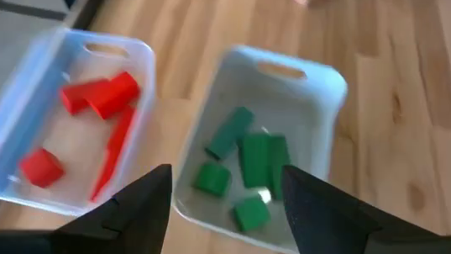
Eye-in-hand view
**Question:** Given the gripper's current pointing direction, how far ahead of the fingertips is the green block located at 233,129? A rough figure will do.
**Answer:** Still 0.22m.

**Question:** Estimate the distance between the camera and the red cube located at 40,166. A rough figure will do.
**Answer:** Around 0.30m.

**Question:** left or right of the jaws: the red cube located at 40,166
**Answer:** I'm going with left.

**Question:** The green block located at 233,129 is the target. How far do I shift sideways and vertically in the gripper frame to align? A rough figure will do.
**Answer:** Shift 0.02m to the right and 0.06m down.

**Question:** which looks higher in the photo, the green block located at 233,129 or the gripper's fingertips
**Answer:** The green block located at 233,129 is higher in the photo.

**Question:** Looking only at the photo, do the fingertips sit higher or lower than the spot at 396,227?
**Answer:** The fingertips are higher in the photo.

